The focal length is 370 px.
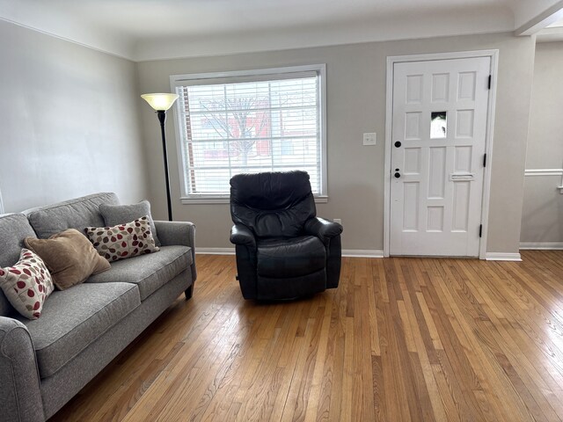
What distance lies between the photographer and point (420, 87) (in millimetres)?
3596

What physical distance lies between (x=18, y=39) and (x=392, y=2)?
290 centimetres

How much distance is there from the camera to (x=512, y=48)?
3402 mm

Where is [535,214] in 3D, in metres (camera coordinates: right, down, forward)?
(2.85, 0.04, 4.13)

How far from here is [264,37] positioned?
147 inches

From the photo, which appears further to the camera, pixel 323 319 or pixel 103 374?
pixel 323 319

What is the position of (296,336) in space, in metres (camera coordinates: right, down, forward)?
(0.10, 0.83, 2.44)

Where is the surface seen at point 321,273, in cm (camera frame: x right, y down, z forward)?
(31, 49, 289)

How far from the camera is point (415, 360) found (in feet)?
6.95

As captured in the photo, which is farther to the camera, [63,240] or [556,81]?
[556,81]

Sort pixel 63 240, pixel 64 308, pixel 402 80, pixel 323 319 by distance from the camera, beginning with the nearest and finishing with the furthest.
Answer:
pixel 64 308
pixel 63 240
pixel 323 319
pixel 402 80

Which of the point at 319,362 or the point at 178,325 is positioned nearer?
the point at 319,362

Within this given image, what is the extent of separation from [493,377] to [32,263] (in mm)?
2540

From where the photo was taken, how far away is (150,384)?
1995 mm

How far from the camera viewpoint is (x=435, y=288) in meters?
3.11

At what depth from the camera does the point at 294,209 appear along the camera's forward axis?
3.38m

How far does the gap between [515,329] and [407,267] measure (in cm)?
127

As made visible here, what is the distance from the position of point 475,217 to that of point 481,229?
0.13 m

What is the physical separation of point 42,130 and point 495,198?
4.10 meters

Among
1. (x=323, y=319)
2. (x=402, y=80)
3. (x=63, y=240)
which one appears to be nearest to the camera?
(x=63, y=240)

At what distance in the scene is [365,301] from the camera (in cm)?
292

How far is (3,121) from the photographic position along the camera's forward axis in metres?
2.51

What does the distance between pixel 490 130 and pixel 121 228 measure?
3425mm
